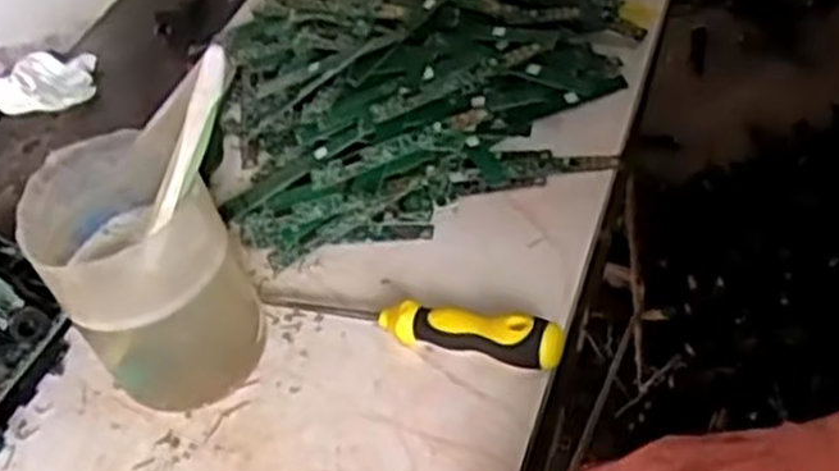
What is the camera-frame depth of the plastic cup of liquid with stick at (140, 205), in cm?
41.5
